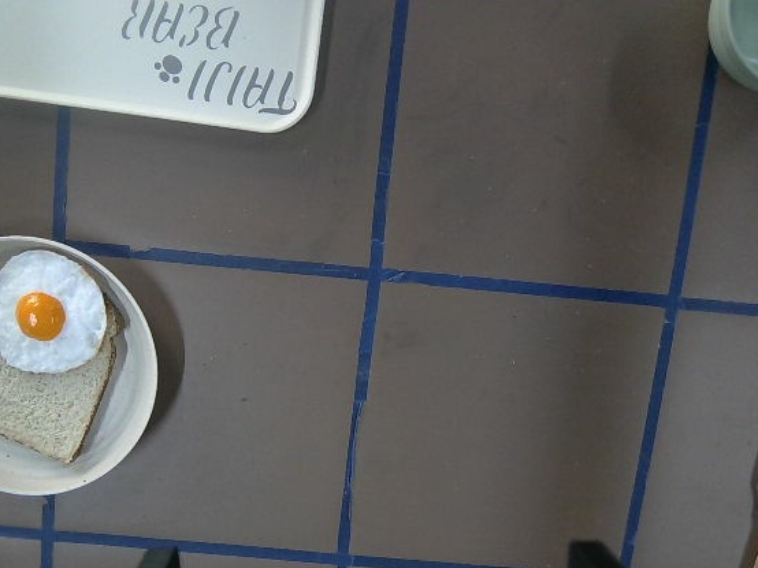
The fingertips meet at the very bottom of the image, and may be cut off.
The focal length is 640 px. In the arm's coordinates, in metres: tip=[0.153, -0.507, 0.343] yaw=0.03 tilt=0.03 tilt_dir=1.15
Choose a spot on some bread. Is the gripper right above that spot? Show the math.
Bread: pixel (44, 411)
Where the gripper would land: (334, 364)
Offset right in the picture: about -0.224 m
Offset up in the picture: about -0.028 m
Picture right, in the arm's axes = (cos(yaw), sin(yaw)) = (cos(0.03), sin(0.03)) = (1.000, 0.030)
Picture up, in the arm's axes = (-sin(yaw), cos(yaw)) = (-0.030, 1.000)
Move = offset right * picture right + offset up * picture up = -0.224 * (1.000, 0.030) + (-0.028) * (-0.030, 1.000) = (-0.223, -0.035) m
Target = tip + move = (0.153, -0.507) + (-0.223, -0.035) = (-0.070, -0.542) m
Distance to move = sqrt((-0.223)^2 + (-0.035)^2) = 0.226 m
Lined up (within 0.02 m)? 0.226 >= 0.02, so no
